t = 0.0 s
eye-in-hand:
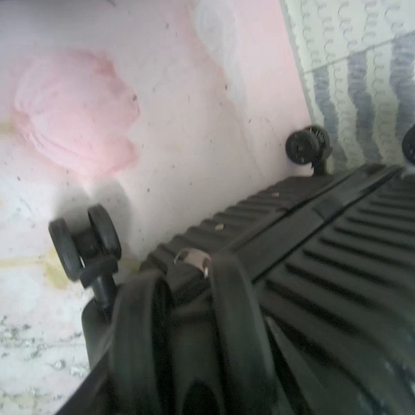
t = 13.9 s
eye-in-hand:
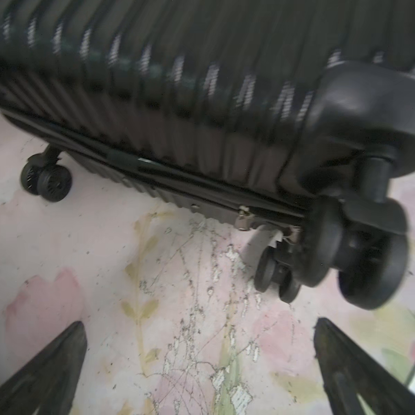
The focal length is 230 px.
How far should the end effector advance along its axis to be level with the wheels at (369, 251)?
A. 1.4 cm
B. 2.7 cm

B.

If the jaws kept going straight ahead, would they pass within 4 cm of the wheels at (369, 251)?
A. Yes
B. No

B.

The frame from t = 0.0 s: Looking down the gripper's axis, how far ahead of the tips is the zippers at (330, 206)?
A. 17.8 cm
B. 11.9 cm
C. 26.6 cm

B.

